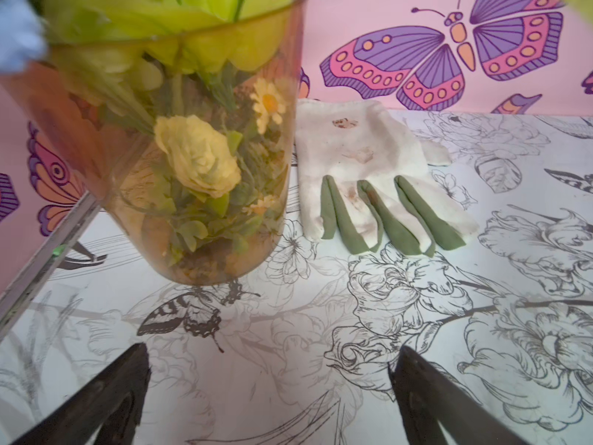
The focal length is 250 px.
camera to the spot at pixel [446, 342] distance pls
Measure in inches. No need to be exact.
7 in
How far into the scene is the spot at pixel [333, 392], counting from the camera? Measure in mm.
160 mm
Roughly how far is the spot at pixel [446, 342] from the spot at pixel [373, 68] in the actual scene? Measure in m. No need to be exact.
0.35 m
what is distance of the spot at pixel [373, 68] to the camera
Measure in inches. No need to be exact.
15 in
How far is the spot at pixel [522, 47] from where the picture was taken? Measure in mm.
359 mm
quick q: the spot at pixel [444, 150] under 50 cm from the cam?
yes
